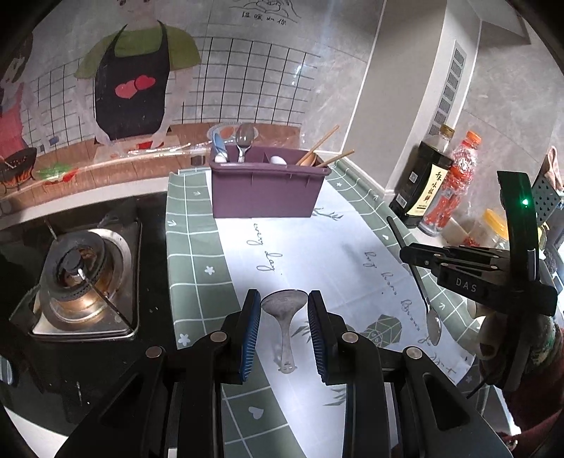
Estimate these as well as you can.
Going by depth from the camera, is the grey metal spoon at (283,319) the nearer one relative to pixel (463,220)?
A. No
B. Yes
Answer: B
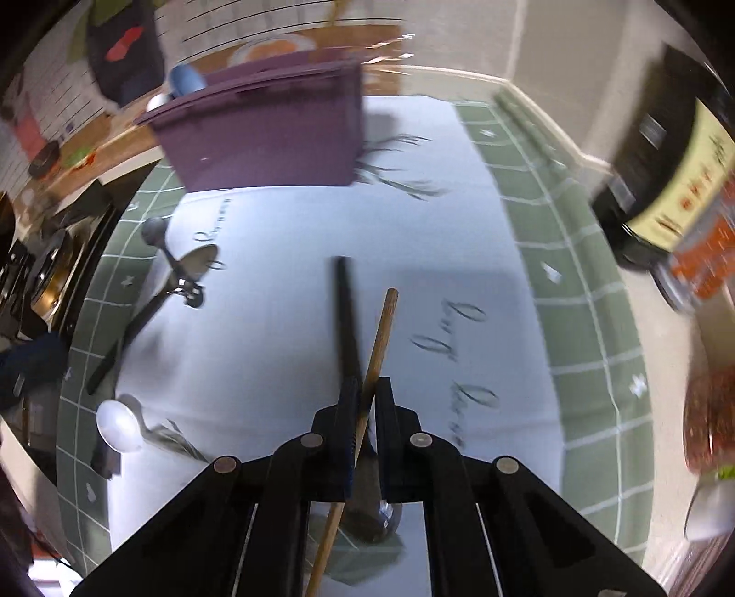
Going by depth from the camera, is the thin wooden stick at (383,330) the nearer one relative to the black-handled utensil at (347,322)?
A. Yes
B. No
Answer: A
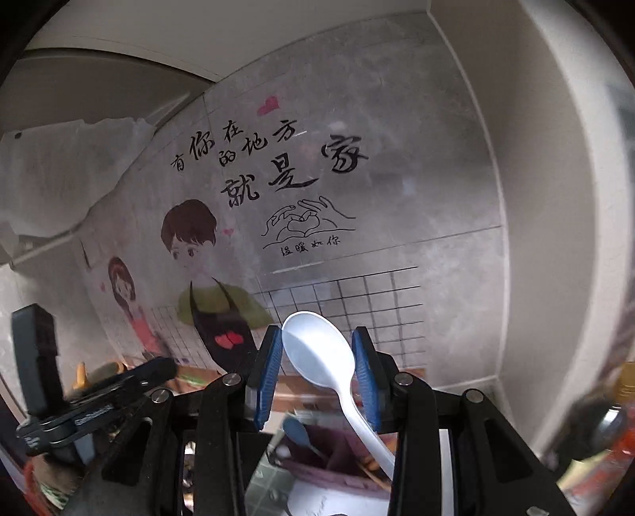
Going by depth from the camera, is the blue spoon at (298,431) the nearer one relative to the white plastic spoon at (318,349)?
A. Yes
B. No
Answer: B
